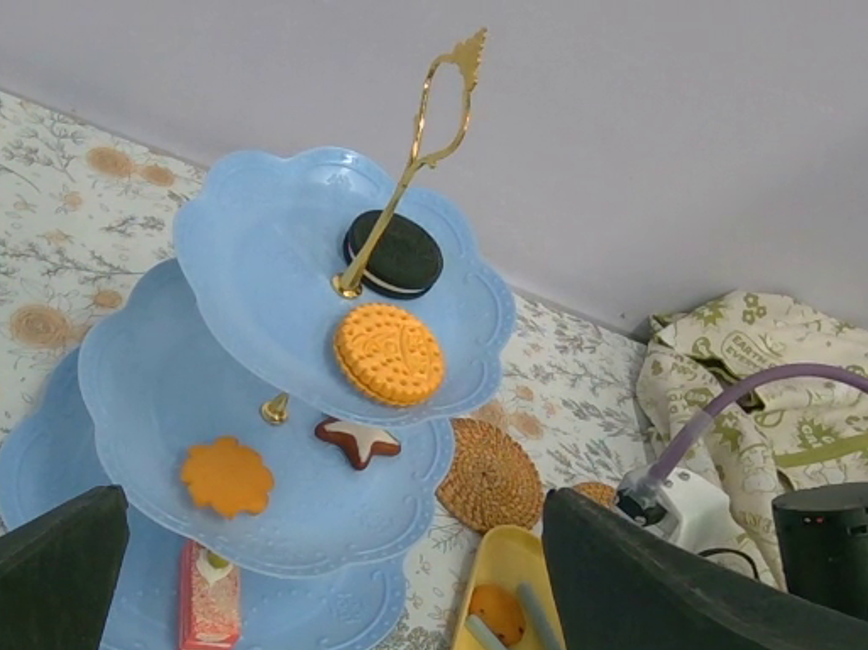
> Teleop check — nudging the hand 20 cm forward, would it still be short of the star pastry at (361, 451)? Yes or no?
no
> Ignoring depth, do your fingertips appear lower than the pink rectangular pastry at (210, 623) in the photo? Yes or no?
no
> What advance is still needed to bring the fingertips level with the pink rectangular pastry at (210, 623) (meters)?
0.076 m
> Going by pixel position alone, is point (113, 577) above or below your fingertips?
below
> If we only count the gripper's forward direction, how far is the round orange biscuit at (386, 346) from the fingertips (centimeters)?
13.0 cm
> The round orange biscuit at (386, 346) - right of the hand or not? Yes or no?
yes
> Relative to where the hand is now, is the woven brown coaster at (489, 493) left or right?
right
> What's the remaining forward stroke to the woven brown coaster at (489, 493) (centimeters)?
23.2 cm
